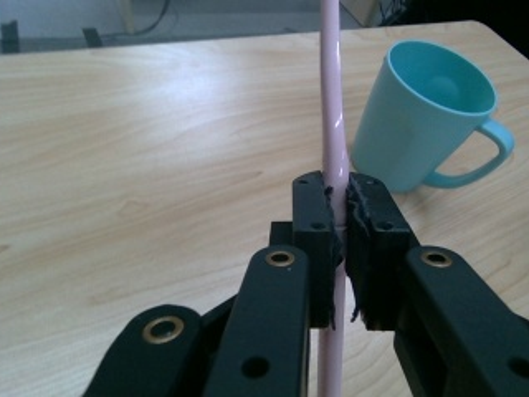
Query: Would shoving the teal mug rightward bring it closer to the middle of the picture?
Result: no
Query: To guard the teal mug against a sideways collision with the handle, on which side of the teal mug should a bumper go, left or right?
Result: right
